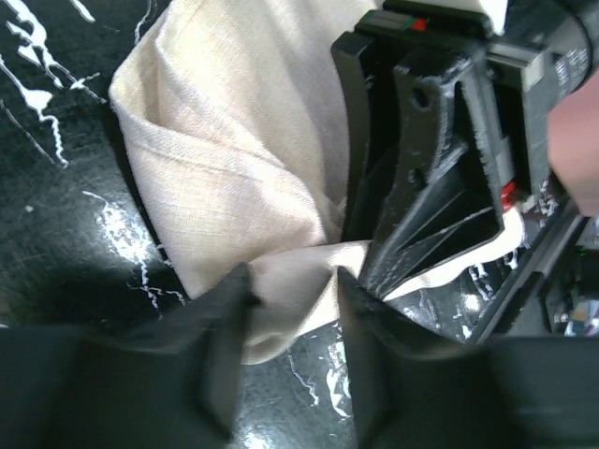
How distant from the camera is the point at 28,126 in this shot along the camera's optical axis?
4.98 inches

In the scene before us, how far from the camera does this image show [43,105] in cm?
12.9

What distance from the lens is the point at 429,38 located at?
0.383ft

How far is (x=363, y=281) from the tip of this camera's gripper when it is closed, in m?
0.040

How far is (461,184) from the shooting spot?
15.7 cm

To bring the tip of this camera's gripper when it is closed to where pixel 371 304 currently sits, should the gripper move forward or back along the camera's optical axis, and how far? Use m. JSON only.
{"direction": "back", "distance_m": 0.047}

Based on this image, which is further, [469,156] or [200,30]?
[200,30]

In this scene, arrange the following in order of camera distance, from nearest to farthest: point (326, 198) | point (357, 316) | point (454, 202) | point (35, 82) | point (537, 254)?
point (357, 316) → point (35, 82) → point (454, 202) → point (326, 198) → point (537, 254)

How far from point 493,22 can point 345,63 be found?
5.3 centimetres

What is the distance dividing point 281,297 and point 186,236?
0.154ft

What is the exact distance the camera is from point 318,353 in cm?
20.6

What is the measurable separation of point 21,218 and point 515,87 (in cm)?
16.6

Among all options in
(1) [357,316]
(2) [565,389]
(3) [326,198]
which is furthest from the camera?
(3) [326,198]

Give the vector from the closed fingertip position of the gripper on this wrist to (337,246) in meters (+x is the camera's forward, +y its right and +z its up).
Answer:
(0.015, 0.018, 0.011)

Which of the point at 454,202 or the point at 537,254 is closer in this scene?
the point at 454,202

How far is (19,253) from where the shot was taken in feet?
0.409

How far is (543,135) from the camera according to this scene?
0.433ft

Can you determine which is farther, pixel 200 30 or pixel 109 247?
pixel 200 30

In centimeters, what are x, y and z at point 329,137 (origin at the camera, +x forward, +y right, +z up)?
(21.0, 1.7, 5.2)

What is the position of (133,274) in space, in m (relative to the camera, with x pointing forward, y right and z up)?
(0.147, -0.068, -0.019)

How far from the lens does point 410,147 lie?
13.3cm

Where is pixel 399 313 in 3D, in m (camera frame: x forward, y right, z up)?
(0.095, 0.026, -0.022)

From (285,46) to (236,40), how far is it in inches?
1.20

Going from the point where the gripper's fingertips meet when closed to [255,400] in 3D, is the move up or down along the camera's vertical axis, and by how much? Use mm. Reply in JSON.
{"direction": "down", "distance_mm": 67}

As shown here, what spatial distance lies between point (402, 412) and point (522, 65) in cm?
9.8

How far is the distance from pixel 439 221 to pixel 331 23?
0.134 meters

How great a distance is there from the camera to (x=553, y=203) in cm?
43.0
